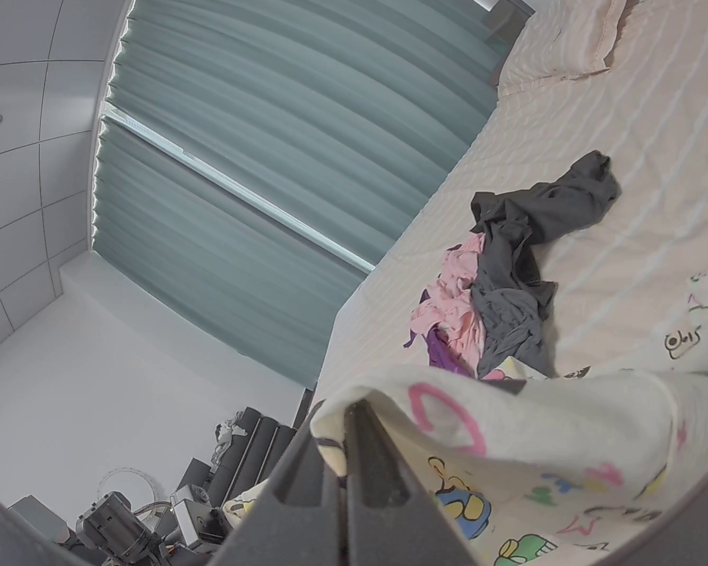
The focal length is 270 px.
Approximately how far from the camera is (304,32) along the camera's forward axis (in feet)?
3.844

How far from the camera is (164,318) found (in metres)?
2.378

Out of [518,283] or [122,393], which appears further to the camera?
[122,393]

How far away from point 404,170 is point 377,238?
19.31 inches

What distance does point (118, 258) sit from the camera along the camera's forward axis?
2.238 m

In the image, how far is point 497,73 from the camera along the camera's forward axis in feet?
3.792

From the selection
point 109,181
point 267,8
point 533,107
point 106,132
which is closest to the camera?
point 533,107

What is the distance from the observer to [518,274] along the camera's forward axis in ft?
1.488

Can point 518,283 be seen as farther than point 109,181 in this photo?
No

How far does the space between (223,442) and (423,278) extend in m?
2.270

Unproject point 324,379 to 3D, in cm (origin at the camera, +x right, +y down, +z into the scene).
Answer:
(-13.6, 45.8, 127.5)

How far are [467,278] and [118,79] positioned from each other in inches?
104.18

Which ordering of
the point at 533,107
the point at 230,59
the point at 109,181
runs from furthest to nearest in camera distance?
the point at 109,181 → the point at 230,59 → the point at 533,107

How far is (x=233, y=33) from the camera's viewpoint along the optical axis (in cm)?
117.1

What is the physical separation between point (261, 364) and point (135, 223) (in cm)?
183.6

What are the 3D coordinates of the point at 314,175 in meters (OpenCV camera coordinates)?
(-0.243, -0.676, 1.645)

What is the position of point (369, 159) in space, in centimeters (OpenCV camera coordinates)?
(10.2, -74.2, 155.9)

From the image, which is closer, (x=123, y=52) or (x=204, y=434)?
(x=123, y=52)

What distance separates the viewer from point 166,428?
6.571ft

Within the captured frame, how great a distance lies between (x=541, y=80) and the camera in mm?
672

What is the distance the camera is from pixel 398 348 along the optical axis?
809 mm

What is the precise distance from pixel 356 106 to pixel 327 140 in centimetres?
26.8

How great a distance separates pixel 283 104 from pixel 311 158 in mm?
380
